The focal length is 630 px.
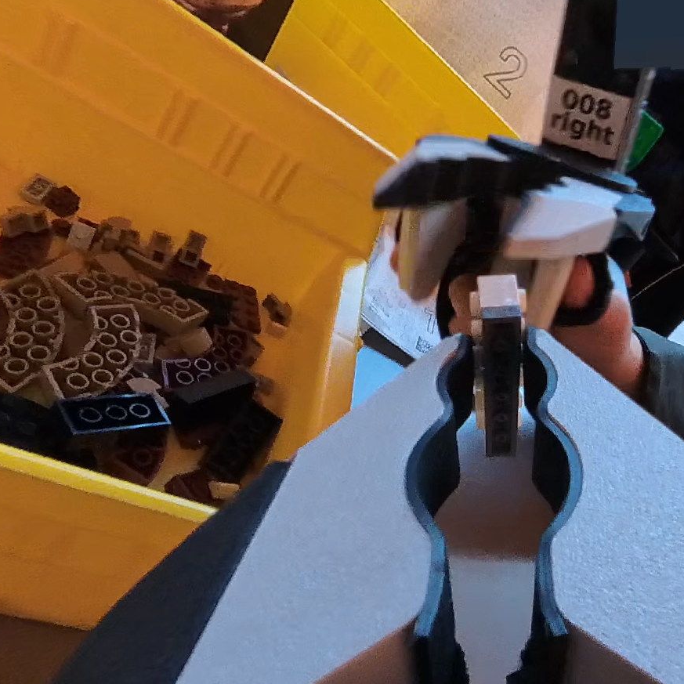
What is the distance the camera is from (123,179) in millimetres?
325

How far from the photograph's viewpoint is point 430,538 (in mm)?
80

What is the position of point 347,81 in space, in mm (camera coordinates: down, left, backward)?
(-185, -13, -489)

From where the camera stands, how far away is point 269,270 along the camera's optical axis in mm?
347

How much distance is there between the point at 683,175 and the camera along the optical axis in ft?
3.18

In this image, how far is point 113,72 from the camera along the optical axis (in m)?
0.30

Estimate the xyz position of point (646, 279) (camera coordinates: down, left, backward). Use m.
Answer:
(-0.126, -0.616, -1.174)

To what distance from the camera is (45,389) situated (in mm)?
248

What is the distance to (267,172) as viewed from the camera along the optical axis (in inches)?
12.56

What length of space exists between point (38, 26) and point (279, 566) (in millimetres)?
276

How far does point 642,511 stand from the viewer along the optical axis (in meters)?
0.08

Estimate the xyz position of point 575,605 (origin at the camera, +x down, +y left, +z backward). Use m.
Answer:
(0.030, -0.027, -0.066)

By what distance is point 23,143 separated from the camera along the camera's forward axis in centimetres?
31.9
